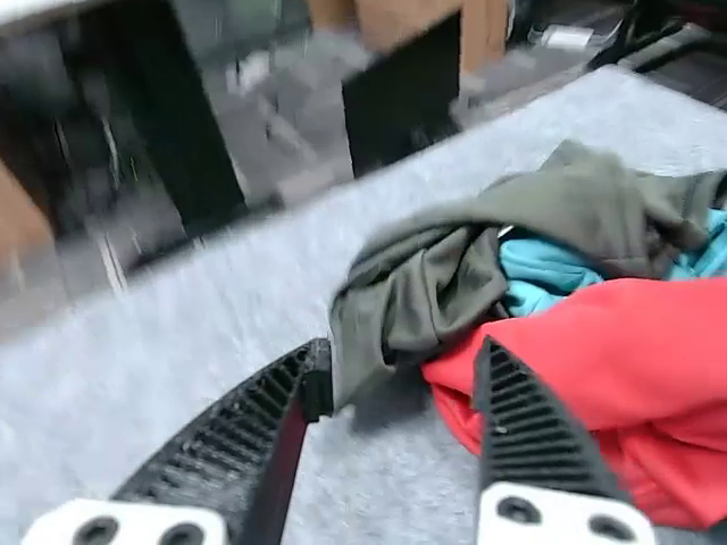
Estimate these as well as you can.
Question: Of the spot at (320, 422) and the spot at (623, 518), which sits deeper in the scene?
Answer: spot at (320, 422)

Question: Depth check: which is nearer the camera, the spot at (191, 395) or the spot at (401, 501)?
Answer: spot at (401, 501)

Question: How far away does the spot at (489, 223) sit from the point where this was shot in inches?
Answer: 10.6

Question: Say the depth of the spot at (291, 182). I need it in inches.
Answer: 59.9

